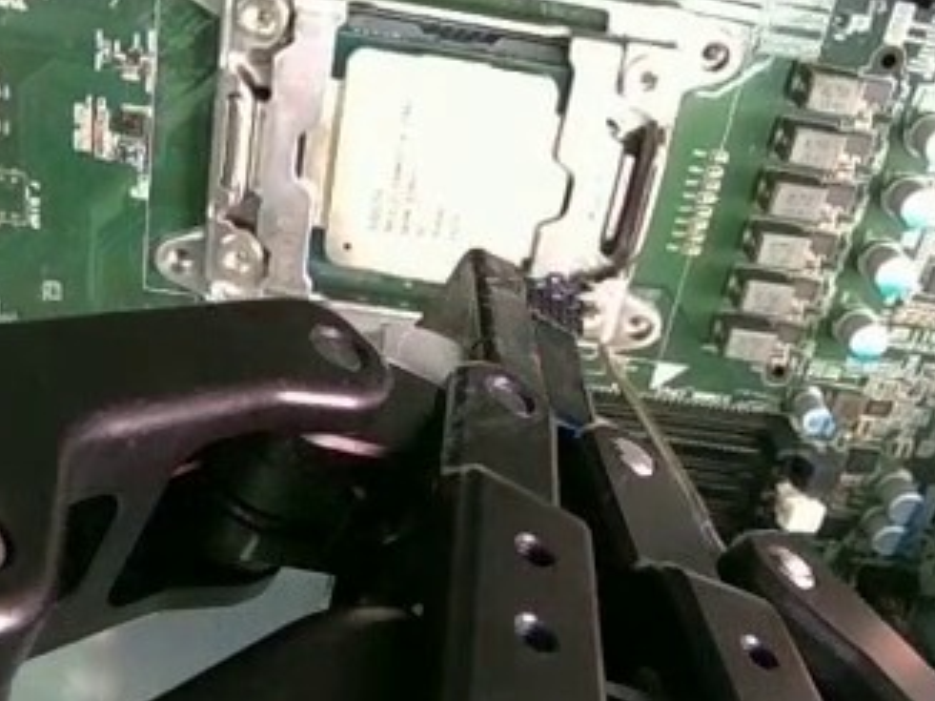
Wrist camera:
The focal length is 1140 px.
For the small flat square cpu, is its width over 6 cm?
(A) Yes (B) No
B
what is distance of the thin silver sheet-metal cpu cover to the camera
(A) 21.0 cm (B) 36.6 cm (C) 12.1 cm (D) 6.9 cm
A
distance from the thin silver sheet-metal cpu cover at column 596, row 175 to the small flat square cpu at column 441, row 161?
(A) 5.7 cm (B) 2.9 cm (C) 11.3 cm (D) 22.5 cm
B
